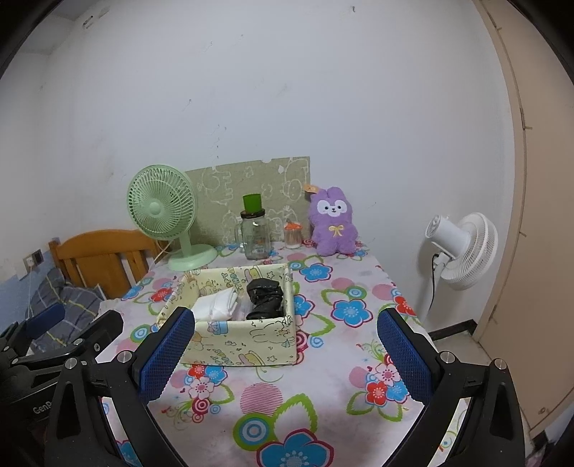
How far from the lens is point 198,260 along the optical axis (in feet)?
2.083

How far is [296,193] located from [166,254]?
1.711 feet

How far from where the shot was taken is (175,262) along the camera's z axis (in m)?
0.636

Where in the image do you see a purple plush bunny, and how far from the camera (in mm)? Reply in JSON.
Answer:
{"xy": [333, 223], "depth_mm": 622}

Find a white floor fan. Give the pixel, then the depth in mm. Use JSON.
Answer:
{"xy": [462, 247], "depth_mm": 563}

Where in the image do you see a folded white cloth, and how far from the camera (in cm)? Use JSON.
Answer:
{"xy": [215, 305], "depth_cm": 32.7}

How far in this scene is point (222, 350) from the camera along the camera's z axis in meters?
0.278

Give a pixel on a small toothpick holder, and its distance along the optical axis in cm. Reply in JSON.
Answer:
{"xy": [292, 236], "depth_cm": 68.5}

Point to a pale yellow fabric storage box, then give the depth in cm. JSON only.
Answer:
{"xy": [244, 341], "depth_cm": 27.0}

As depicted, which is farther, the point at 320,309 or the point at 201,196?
the point at 201,196

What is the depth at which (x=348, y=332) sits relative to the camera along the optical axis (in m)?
0.348

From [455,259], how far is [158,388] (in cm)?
82.6

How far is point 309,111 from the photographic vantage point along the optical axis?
61.2cm

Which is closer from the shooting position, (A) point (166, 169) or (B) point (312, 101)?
(A) point (166, 169)

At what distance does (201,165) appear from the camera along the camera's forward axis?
0.678m

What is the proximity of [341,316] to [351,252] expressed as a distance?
275mm

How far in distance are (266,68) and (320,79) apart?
0.184 metres

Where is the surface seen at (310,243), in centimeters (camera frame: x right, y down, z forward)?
(8.2, -0.8, 72.6)

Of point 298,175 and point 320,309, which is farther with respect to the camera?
point 298,175

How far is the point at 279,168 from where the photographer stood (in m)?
0.687

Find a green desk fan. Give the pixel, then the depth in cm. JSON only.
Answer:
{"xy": [165, 215], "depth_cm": 51.3}

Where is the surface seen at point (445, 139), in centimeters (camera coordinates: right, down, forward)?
(62.2, -41.1, 61.5)

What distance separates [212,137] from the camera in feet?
2.110
